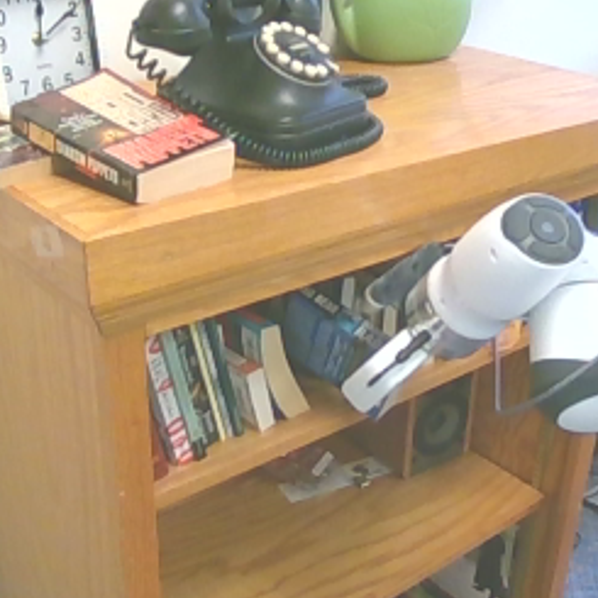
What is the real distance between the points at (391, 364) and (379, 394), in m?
0.044
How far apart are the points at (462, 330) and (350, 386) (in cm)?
12.7
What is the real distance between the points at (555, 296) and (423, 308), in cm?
12.1
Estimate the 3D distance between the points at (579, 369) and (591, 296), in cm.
7.3
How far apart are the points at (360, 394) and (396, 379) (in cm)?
4.9
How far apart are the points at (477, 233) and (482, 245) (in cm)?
1.6
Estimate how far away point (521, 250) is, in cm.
78.9
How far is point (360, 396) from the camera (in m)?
0.937
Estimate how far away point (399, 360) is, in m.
0.886
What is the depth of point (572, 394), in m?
0.809
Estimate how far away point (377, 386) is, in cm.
91.6
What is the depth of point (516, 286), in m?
0.811
